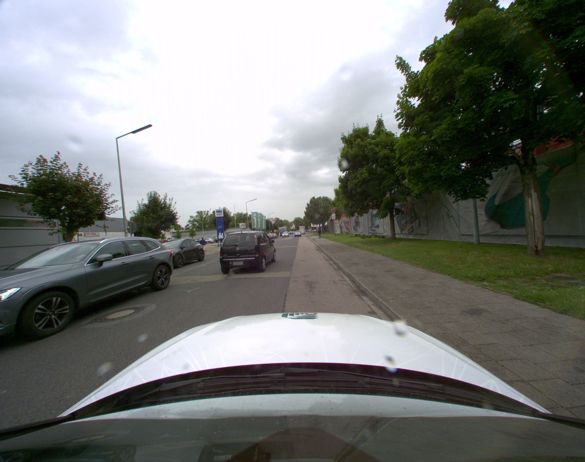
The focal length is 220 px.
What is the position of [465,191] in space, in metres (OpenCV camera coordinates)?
(5.84, -1.30, 7.58)

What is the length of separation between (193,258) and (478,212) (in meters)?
16.1

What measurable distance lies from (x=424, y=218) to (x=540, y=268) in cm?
1129

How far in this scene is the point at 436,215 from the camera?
47.4 ft

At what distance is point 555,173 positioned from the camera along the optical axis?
24.8 feet

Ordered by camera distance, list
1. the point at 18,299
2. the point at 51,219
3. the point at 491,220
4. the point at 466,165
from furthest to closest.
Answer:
the point at 51,219, the point at 491,220, the point at 466,165, the point at 18,299

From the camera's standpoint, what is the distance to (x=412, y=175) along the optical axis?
7.75 metres

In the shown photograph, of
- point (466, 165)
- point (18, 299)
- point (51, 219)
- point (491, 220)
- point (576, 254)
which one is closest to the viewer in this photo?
point (18, 299)

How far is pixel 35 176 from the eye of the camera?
11541mm

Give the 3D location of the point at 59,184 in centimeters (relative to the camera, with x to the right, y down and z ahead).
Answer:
(-1250, -235, 1155)

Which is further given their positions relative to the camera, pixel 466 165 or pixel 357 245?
pixel 357 245

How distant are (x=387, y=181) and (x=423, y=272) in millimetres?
8701

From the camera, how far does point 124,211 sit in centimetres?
1405

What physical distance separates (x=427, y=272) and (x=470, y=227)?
26.1 ft

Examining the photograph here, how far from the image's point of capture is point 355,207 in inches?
630

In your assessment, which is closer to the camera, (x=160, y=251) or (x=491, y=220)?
(x=160, y=251)

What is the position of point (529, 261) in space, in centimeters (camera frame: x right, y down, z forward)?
(611, 83, 574)

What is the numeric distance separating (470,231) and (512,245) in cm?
272

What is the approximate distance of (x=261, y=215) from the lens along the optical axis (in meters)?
56.2

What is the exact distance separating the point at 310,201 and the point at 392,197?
4987cm

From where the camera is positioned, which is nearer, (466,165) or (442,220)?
(466,165)

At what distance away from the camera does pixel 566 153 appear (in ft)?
23.7

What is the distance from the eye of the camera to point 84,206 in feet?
40.4
